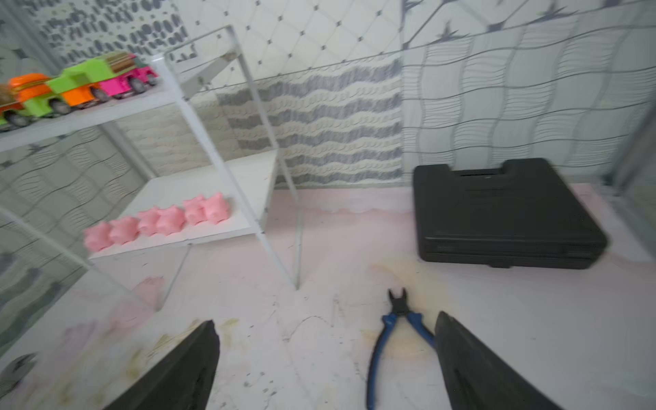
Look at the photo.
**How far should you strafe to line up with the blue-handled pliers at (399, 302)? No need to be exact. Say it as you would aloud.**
one hundred eleven millimetres to the right

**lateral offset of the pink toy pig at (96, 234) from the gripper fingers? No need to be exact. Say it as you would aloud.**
three hundred forty-seven millimetres to the left

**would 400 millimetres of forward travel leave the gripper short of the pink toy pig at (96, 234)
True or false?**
false

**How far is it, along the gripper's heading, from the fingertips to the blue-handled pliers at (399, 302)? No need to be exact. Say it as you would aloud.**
one hundred eighty-three millimetres

